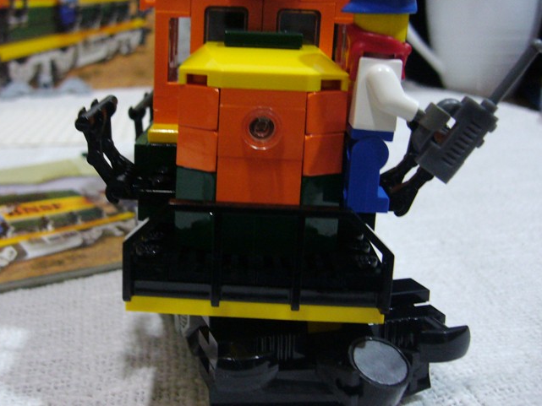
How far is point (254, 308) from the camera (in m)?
0.130
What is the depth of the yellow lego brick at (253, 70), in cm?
14.0
